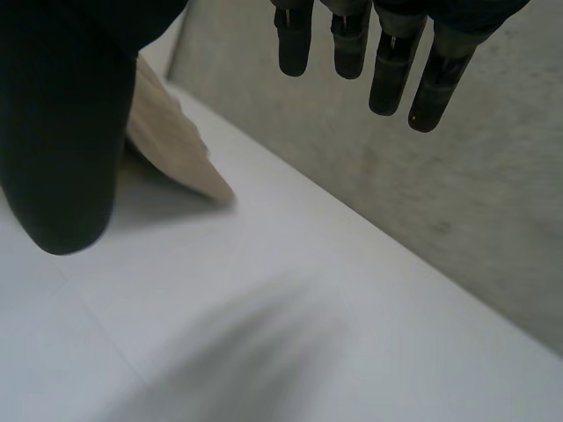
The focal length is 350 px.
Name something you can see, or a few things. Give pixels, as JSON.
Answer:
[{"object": "shorts", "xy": [171, 145]}]

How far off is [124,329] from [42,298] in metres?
0.061

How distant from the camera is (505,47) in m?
0.535

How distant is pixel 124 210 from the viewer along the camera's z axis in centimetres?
37.2

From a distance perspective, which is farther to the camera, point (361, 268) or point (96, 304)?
point (361, 268)

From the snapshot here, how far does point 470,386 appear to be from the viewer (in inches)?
14.72

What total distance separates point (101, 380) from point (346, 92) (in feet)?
2.048

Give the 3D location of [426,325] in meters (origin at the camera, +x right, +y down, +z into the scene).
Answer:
(0.190, 0.151, 0.442)

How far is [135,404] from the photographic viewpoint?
0.212m

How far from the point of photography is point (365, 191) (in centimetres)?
69.1

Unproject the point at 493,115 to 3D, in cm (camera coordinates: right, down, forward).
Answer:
(34.8, -15.0, 55.5)

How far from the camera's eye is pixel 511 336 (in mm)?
535

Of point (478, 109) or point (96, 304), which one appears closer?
point (96, 304)

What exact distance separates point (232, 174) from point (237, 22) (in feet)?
1.404

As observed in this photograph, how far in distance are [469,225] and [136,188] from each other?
21.09 inches

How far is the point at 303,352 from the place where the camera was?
31.0cm

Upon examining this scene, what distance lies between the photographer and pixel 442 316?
1.587 ft
